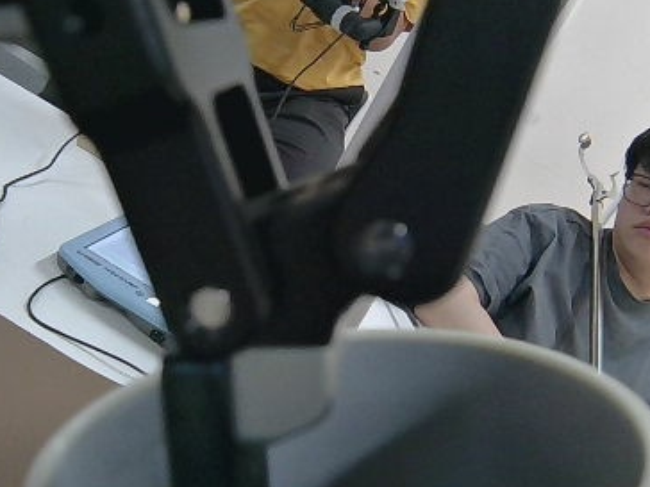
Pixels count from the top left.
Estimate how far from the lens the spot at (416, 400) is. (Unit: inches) Looks like 5.6in.
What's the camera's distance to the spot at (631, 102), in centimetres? It's about 233.6cm away.
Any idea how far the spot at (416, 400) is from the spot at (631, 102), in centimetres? Estimated: 238.2cm.
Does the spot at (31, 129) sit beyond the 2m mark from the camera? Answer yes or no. no
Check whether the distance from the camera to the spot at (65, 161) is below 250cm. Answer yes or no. yes
